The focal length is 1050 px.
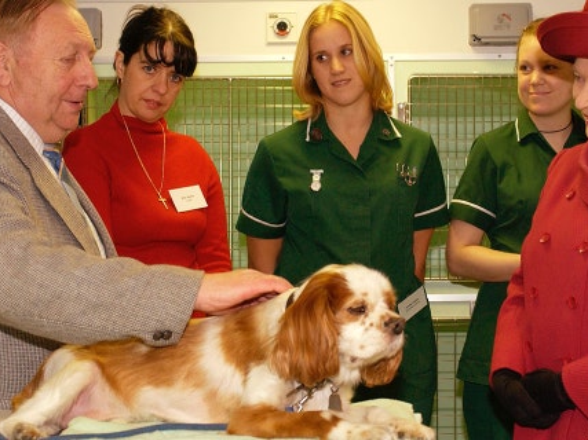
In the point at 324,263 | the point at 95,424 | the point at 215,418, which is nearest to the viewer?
the point at 95,424

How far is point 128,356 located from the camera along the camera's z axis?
2416 millimetres

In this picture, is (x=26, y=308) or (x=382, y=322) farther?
(x=382, y=322)

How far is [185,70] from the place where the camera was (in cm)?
391

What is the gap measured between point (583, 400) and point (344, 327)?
21.6 inches

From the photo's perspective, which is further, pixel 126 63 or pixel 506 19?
pixel 506 19

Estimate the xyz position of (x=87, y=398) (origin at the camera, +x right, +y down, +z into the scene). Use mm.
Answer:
(-460, 397, 2355)

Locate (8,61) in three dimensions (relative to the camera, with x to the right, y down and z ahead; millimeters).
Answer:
(-697, -389, 2593)

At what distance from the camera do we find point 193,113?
519 centimetres

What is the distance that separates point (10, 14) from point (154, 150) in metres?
1.40

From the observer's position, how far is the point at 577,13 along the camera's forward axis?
2470mm

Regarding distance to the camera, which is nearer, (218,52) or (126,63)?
(126,63)

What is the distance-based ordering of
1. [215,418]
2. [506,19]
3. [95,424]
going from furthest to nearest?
[506,19], [215,418], [95,424]

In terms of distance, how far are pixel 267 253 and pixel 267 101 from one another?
1.46m

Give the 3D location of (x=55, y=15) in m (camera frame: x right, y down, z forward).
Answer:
(-0.59, -0.51, 2.62)

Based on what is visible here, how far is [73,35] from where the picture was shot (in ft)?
8.65

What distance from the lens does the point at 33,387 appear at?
2.38 m

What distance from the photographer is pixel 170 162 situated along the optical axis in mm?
3973

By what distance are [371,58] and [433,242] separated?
1.55 meters

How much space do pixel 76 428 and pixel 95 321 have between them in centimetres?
20

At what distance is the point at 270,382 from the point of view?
2.28m

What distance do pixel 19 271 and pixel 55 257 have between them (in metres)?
0.07

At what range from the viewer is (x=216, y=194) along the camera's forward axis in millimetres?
4055
